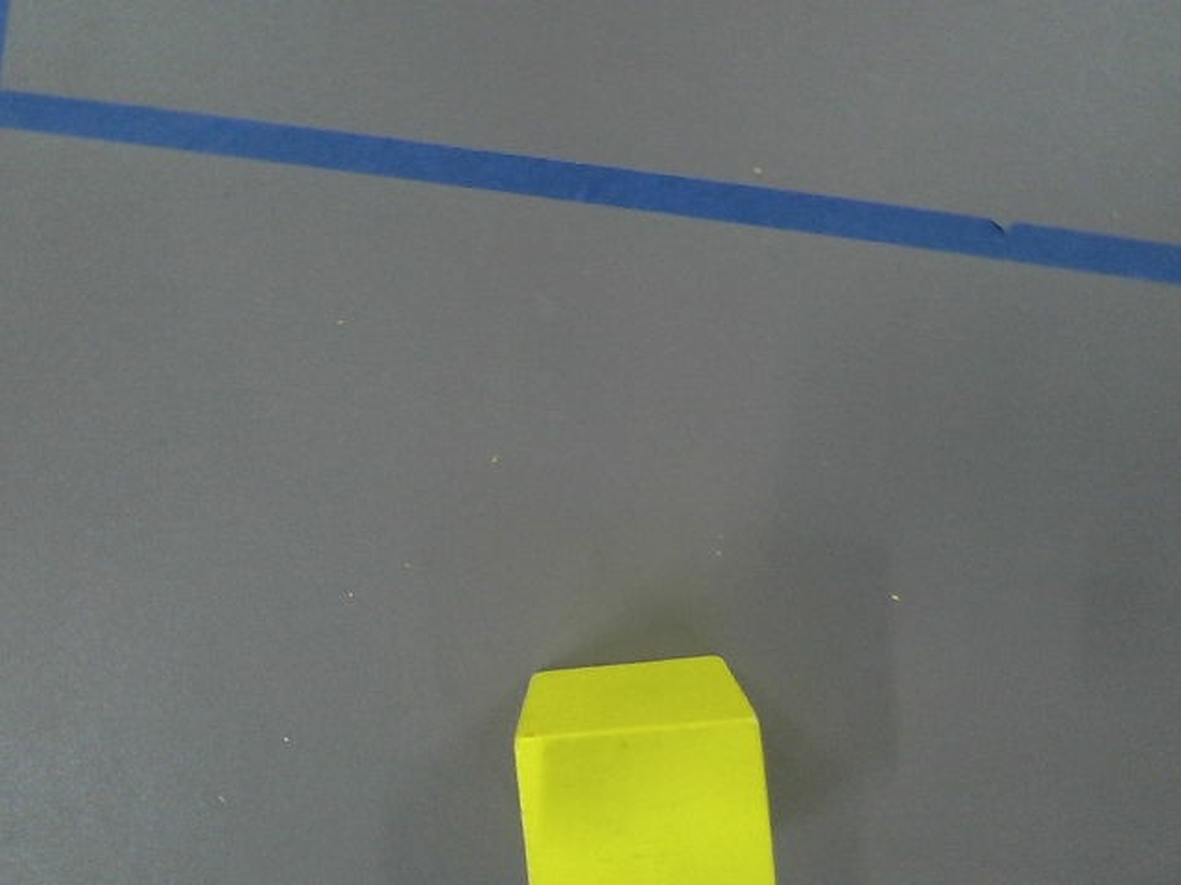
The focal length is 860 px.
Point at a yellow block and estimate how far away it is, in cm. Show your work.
Position in the image: (641, 782)
Edge pixels: (518, 790), (763, 768)
Span in the image = √((763 − 518)² + (790 − 768)²) = 246 px
Physical span ≈ 5.0 cm
Distance = focal length × physical span / span in the image = 860 × 5.0 / 246 = 17.5 cm
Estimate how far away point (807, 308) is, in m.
0.219
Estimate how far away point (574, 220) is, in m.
0.220
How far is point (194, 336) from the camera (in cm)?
22.2
